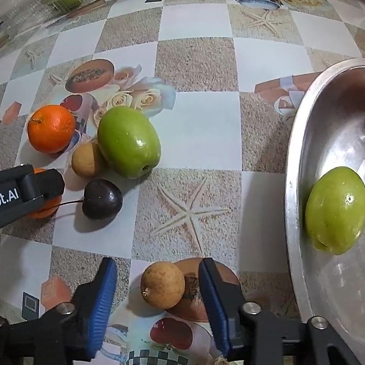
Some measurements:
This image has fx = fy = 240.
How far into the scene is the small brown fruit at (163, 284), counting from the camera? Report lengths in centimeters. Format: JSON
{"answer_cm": 11.2}
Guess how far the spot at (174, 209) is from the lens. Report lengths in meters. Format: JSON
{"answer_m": 0.146}
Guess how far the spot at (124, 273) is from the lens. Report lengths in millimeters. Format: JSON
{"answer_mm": 138}
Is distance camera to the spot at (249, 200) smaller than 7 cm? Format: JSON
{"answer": false}
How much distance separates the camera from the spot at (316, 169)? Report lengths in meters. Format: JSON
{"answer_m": 0.131}
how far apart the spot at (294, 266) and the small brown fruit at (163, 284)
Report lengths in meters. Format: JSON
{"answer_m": 0.065}
